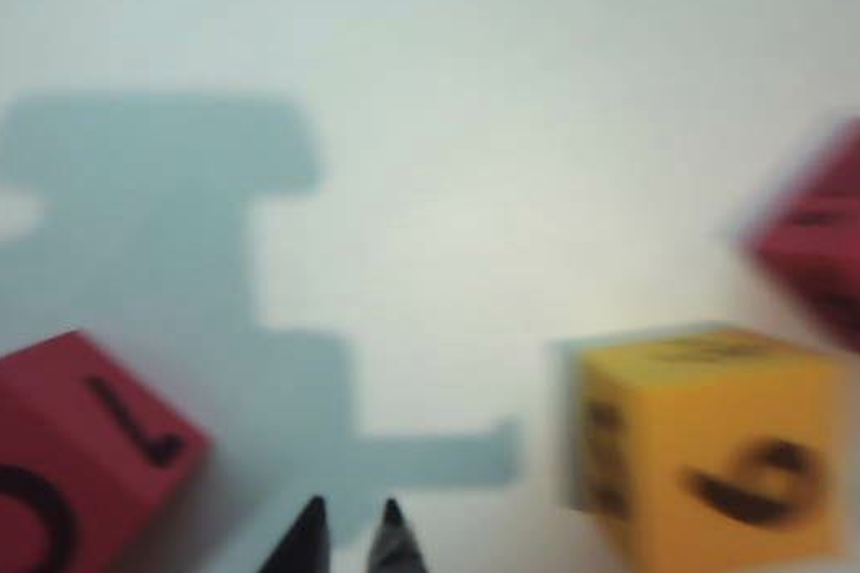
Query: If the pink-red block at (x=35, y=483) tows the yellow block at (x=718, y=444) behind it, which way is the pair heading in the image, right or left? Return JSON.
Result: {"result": "left"}
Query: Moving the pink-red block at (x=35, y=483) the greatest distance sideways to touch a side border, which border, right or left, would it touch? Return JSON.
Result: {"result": "right"}
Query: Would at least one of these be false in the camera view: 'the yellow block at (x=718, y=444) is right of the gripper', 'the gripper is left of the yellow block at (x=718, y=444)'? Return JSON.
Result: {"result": "no"}
